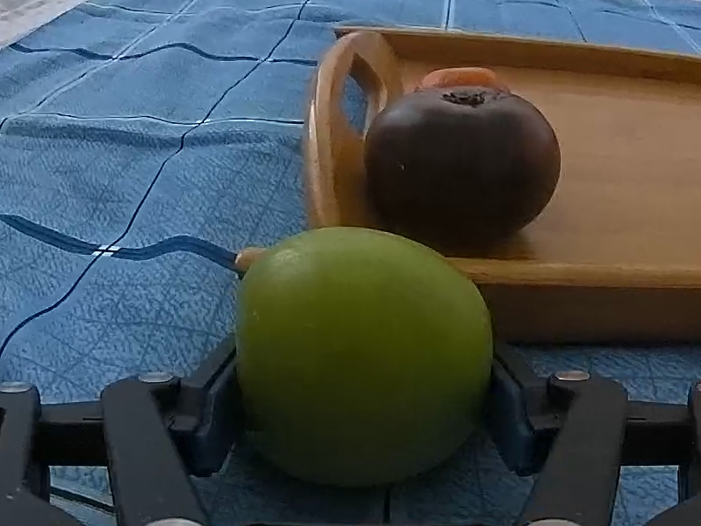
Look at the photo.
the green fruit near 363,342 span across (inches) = 1.9
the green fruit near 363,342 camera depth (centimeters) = 11.4
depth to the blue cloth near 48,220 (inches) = 9.3
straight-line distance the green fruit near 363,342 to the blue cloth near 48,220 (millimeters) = 176
